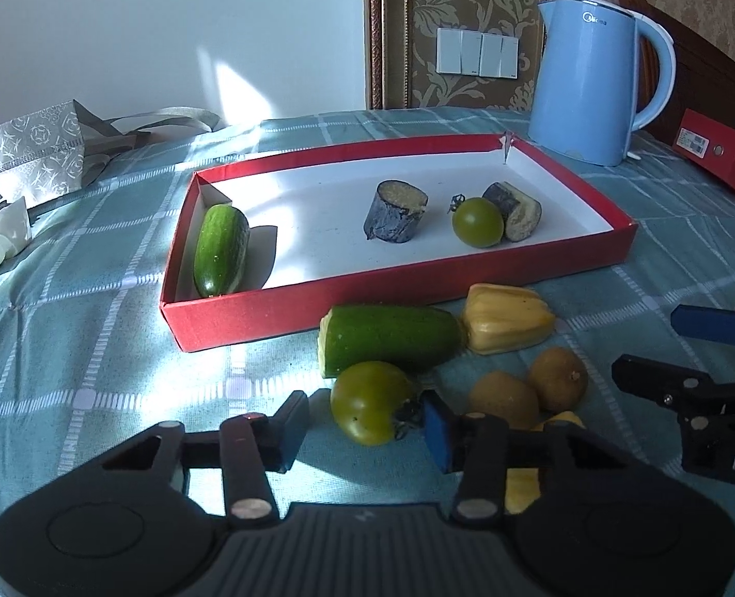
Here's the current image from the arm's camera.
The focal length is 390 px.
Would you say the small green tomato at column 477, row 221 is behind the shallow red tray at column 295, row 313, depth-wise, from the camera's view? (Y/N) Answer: Y
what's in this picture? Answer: a gripper is reaching toward a green tomato in front of a shallow box, with other fruit and veg pieces around it.
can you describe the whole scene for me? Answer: a black gripper is positioned around a green tomato on a teal checked cloth, with a cut green vegetable and some yellow and brown pieces nearby. behind them is a shallow red-edged box with a white inside, holding a green vegetable, another green tomato and two dark-skinned chunks. a blue kettle stands at the back right near some wall switches, and sunlight falls across the left side.
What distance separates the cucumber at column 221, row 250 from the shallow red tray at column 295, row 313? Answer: 6.4 cm
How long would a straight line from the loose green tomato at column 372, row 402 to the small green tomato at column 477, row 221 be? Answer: 15.3 cm
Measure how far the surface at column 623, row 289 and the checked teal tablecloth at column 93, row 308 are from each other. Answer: 36.8 cm
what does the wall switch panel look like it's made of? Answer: white plastic
